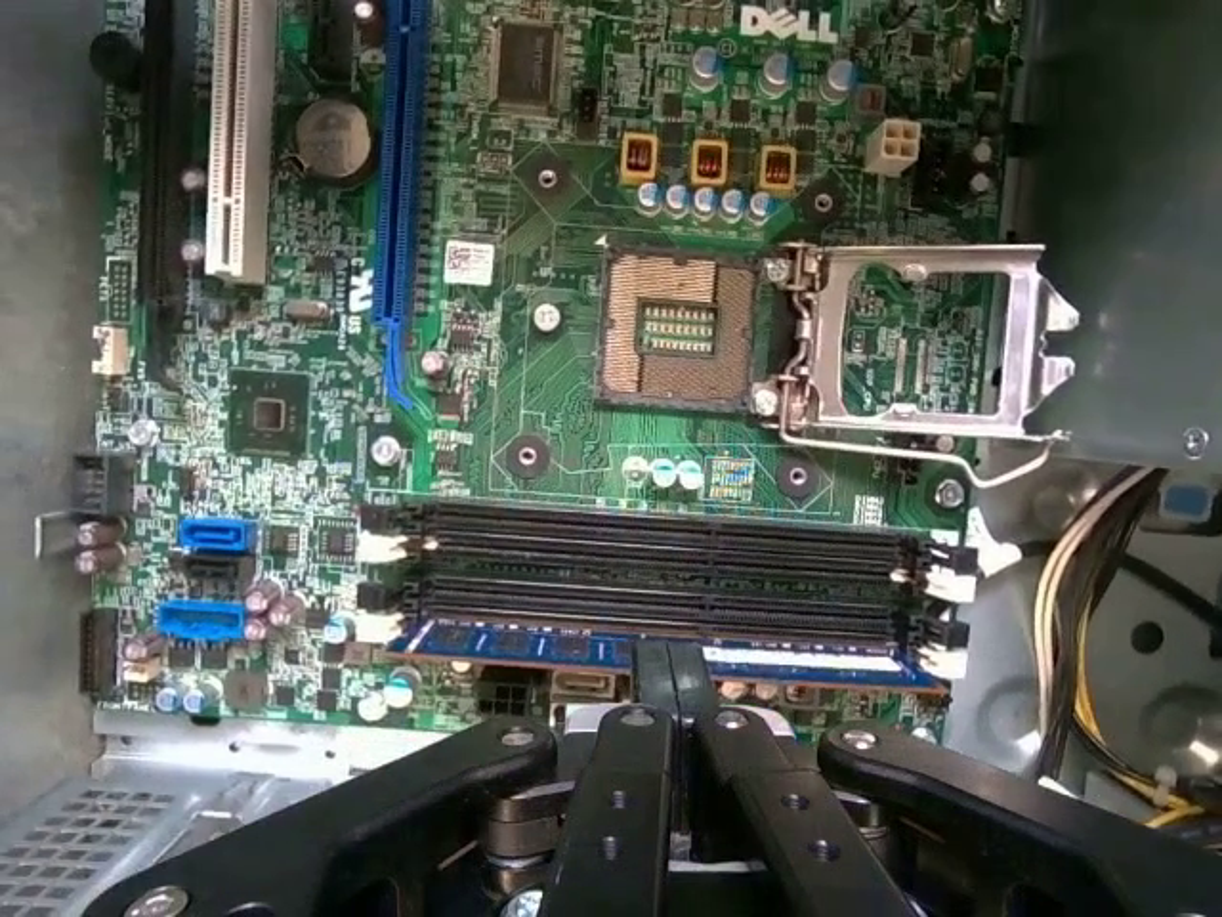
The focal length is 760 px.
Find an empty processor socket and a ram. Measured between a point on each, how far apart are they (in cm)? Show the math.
Empty processor socket: pixel (659, 325), depth ≈ 20.5 cm
Ram: pixel (537, 652), depth ≈ 18.9 cm
Difference in the image plane ≈ 9.0 cm
Depth difference = 20.5 - 18.9 = 1.6 cm
Distance = √(difference in the image plane² + depth difference²) = √(9.0² + 1.6²) = 9.1 cm
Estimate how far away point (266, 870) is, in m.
0.08
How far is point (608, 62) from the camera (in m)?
0.20
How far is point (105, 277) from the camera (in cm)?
20.3
